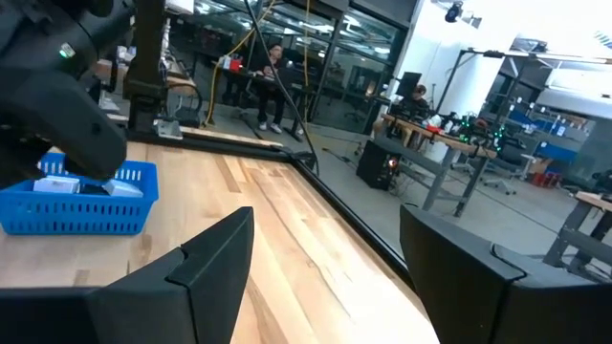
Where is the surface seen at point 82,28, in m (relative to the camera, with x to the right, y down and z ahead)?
(-0.141, -0.090, 0.196)

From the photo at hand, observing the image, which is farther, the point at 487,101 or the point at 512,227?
the point at 487,101

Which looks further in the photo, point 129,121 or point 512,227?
point 512,227

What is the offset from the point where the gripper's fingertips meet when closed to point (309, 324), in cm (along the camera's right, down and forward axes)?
(-0.6, 15.0, 22.6)

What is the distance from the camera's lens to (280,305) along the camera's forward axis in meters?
0.348

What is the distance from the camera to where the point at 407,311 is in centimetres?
40.3

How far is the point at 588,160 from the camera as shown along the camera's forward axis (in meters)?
4.176

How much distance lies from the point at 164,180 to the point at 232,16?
4.208 meters

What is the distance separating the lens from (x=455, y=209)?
3524mm

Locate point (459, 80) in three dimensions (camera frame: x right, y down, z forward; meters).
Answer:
(2.022, -1.156, 4.041)

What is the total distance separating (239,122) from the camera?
4091 millimetres

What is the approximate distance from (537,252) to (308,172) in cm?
310.5

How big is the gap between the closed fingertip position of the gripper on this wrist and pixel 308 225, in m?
0.436

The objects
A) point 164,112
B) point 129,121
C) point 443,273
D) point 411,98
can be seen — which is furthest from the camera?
point 411,98

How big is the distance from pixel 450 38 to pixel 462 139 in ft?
7.394

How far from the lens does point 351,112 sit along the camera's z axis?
5264mm

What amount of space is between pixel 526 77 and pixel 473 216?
245.3 centimetres

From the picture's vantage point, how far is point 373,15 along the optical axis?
491.4 centimetres

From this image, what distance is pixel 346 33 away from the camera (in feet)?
16.074

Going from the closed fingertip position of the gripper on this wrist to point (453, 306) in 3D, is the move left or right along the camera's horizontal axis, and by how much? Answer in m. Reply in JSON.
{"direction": "right", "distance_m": 0.026}

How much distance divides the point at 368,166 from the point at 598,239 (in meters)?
2.078

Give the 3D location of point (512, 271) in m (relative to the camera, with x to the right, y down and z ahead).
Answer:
(0.041, 0.021, 0.062)

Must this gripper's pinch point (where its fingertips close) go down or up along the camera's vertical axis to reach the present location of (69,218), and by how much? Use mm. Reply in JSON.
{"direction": "down", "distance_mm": 35}

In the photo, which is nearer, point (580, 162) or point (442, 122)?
point (442, 122)

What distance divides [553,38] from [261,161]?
480.2 cm

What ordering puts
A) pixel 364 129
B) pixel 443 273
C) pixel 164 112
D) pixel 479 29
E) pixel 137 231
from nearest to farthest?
pixel 443 273 → pixel 137 231 → pixel 164 112 → pixel 479 29 → pixel 364 129

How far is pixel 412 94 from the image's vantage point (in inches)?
156.06
